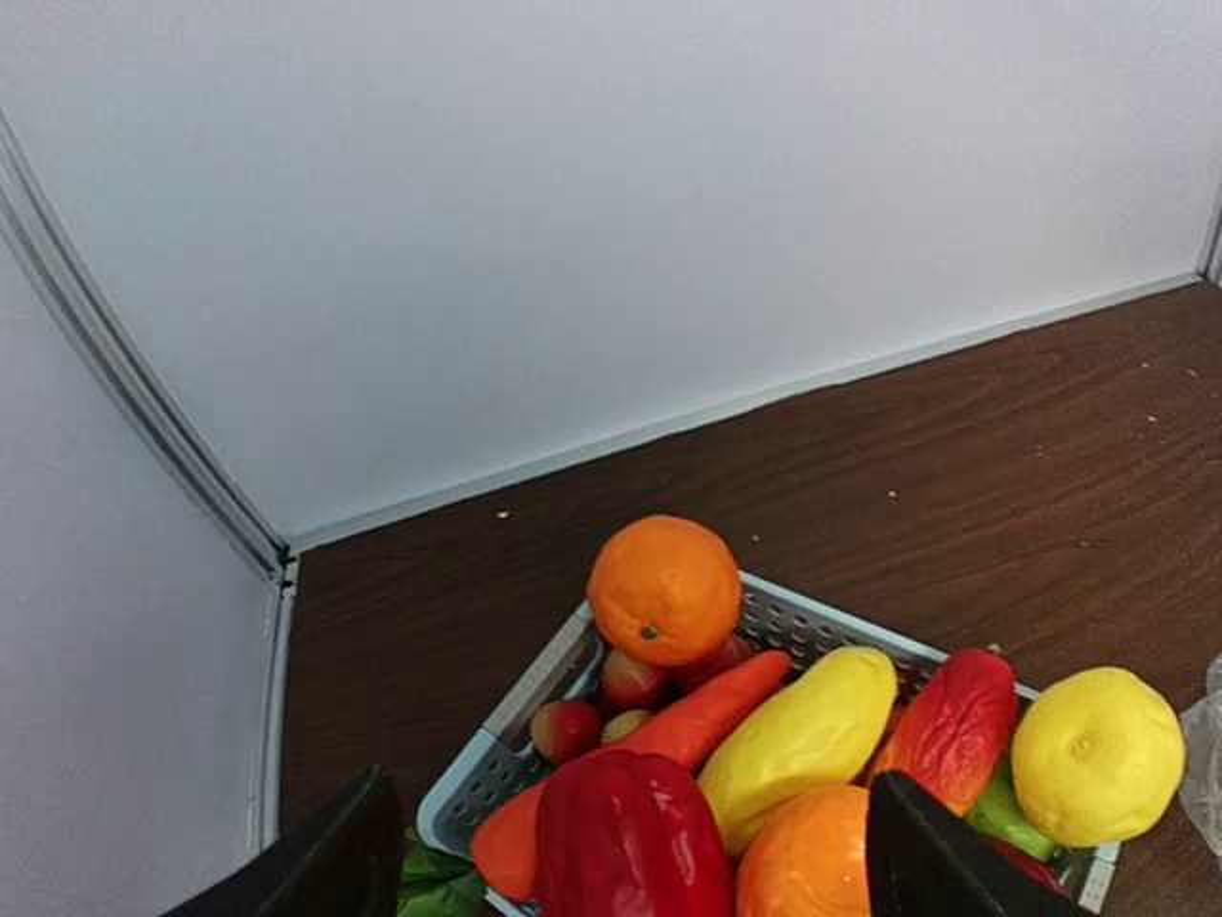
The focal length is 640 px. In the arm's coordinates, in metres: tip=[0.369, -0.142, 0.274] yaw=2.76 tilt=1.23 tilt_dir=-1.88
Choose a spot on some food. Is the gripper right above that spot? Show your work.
Food: pixel (1096, 759)
Where the gripper would land: below the picture
Error right in the picture ≈ 0.148 m
Error up in the picture ≈ 0.027 m
Picture right, in the arm's axes = (cos(yaw), sin(yaw)) = (cos(2.76), sin(2.76)) = (-0.928, 0.372)
Picture up, in the arm's axes = (-sin(yaw), cos(yaw)) = (-0.372, -0.928)
Move = error right × picture right + error up × picture up = 0.148 × (-0.928, 0.372) + 0.027 × (-0.372, -0.928) = (-0.147, 0.030) m
Goal = tip + move = (0.369, -0.142) + (-0.147, 0.030) = (0.222, -0.112) m
Distance to move = √((-0.147)² + 0.030²) = 0.150 m
Lined up (within 0.02 m)? 0.150 ≥ 0.02, so no
